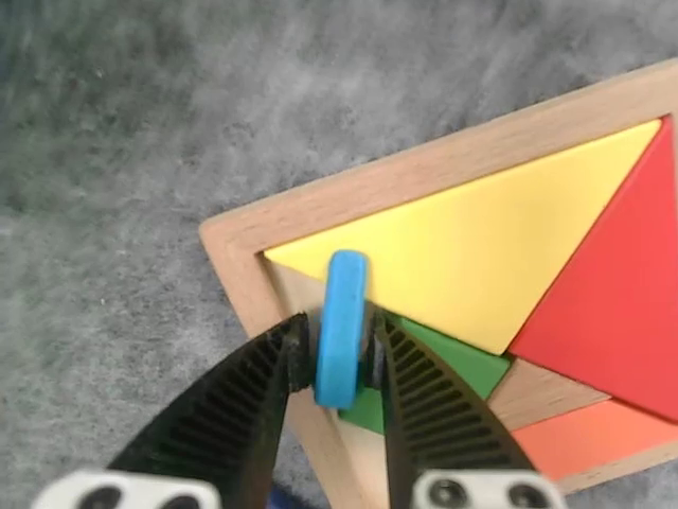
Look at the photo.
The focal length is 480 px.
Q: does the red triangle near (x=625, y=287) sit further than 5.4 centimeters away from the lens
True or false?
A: True
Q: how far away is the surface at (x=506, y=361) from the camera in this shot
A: ~13.0 centimeters
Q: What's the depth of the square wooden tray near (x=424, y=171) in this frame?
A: ~11.0 centimeters
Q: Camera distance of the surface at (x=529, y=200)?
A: ~11.5 centimeters
